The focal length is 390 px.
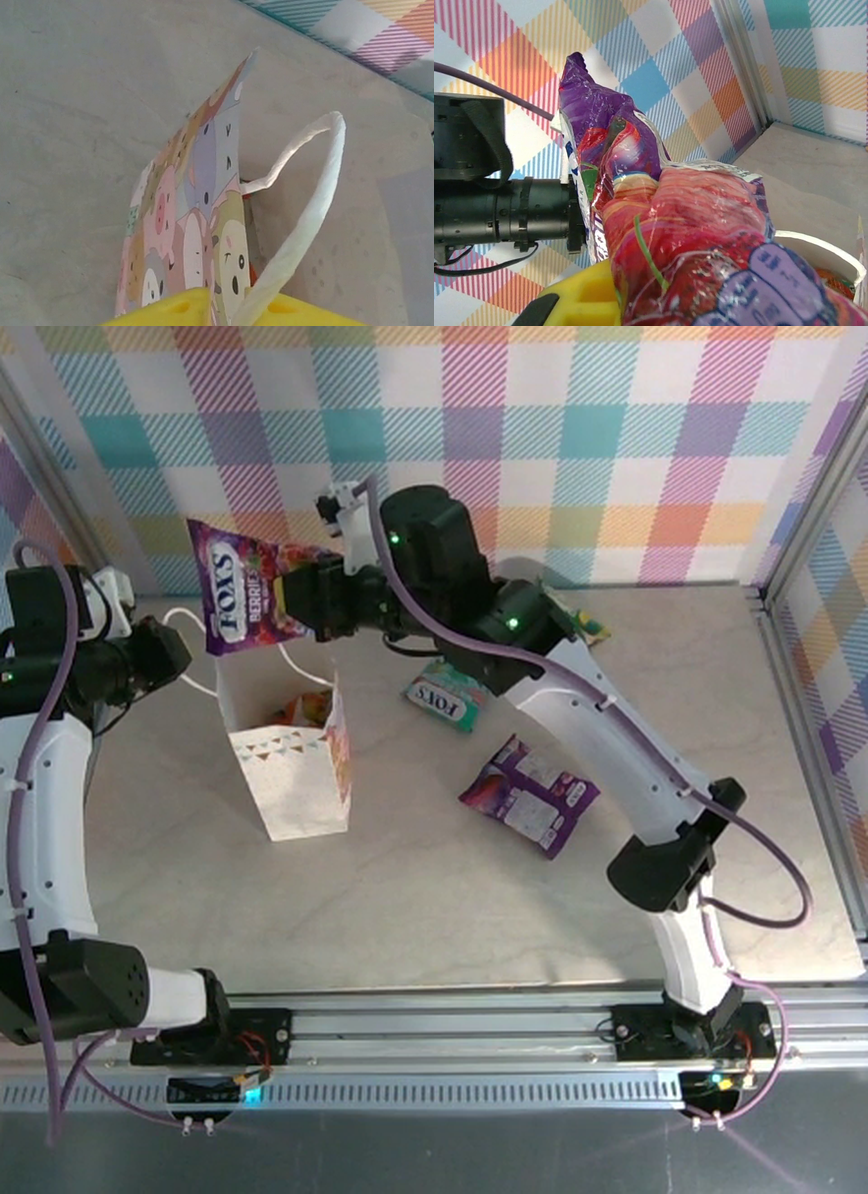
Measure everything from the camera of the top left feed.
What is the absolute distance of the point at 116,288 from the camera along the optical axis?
376 millimetres

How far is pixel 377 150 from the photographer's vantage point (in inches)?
9.86

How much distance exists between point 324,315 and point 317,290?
0.261 m

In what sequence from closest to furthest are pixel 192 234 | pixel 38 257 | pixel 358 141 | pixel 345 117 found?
pixel 192 234 → pixel 345 117 → pixel 358 141 → pixel 38 257

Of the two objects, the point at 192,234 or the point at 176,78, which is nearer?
the point at 192,234

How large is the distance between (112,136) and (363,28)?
0.403 meters

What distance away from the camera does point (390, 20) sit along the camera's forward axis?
54.5 cm

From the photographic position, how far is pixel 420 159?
8.77 inches

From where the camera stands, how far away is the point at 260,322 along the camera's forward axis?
0.072 m

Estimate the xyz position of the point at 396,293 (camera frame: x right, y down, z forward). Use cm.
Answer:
(11.7, 8.5, 24.7)

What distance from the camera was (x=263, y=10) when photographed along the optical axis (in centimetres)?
56.8

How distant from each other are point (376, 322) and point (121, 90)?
13.09 inches

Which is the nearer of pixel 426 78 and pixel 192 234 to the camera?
pixel 192 234

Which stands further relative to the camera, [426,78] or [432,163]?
[426,78]

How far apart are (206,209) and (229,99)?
0.179 ft

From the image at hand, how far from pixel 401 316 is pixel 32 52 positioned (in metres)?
0.405

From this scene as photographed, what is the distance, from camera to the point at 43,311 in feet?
1.135

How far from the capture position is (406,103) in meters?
0.641

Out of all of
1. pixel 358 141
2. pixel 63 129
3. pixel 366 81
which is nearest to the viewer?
pixel 358 141

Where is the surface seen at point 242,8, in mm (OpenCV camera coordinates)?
(37, -217, 537)

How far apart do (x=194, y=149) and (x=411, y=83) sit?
58.4 cm

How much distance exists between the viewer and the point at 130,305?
305 millimetres

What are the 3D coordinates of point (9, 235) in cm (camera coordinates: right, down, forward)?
(-18.7, 6.6, 34.9)
